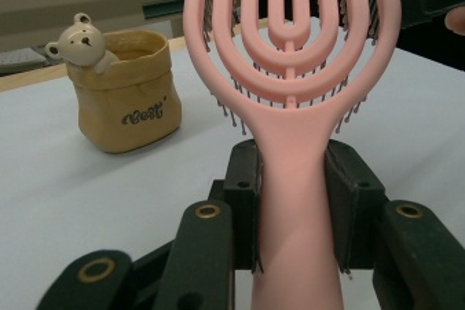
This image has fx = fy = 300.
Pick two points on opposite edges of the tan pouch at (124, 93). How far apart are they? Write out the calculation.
True size: about 10.1 cm
Opposite edges: (112, 34), (137, 148)
Size in the image = sqrt((137 - 112)^2 + (148 - 34)^2) = 117 px
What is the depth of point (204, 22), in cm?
9.4
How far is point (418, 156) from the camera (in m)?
0.256
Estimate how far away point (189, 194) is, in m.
0.218
